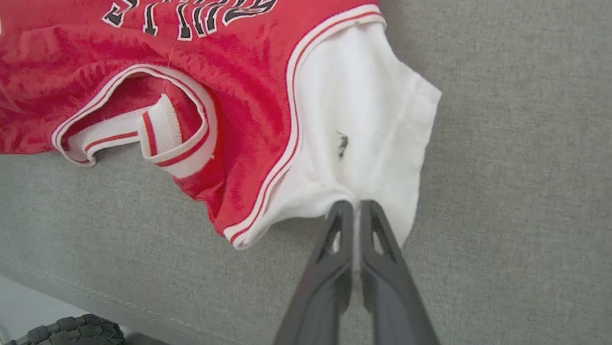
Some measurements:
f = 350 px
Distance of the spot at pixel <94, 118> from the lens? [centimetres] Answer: The spot at pixel <94, 118> sits about 26.0 centimetres away.
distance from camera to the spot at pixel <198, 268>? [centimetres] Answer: Somewhere near 22.6 centimetres.
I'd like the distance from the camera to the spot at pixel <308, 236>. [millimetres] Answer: Estimated at 204 millimetres.
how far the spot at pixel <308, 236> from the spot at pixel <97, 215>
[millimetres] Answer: About 156 millimetres, straight-line.
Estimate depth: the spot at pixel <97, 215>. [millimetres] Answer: It's 261 millimetres away.
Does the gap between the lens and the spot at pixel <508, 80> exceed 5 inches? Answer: Yes
